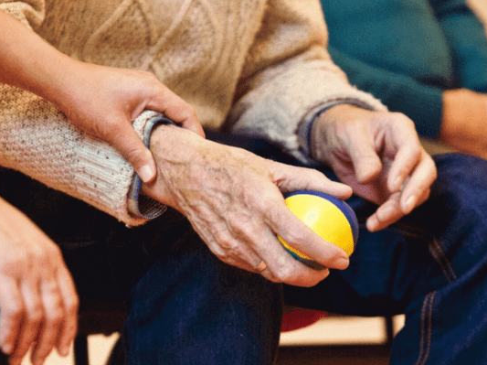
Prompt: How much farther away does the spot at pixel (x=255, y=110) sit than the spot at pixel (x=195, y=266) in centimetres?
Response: Approximately 16.6 centimetres.

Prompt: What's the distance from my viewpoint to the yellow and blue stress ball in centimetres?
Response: Maybe 55.5 centimetres.

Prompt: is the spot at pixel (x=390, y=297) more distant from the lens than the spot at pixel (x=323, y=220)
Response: yes

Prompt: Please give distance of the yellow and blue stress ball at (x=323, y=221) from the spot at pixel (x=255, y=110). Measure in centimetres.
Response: Estimated: 26.8 centimetres.

